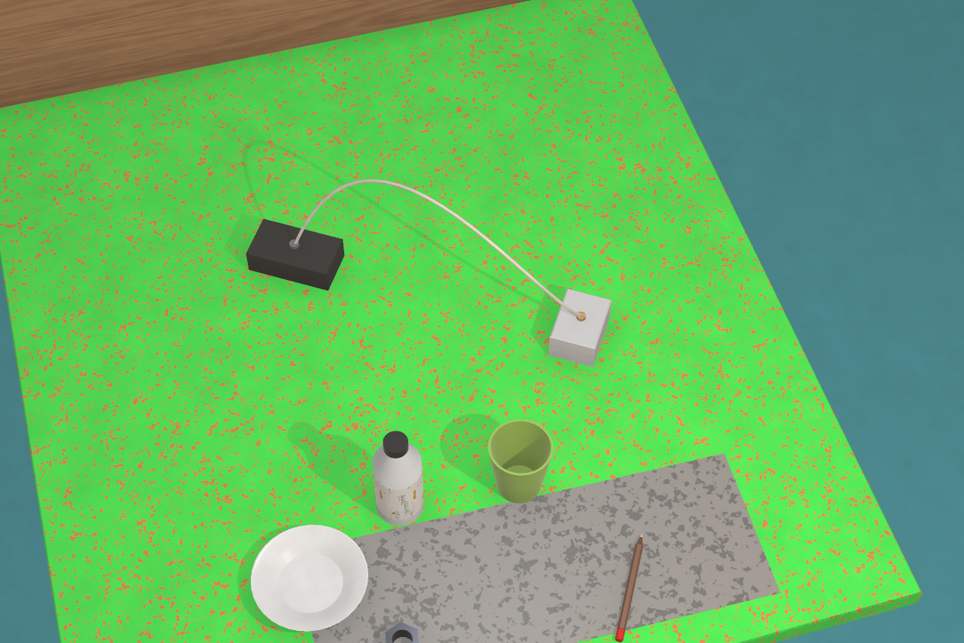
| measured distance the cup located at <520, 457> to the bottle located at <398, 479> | 0.2 meters |
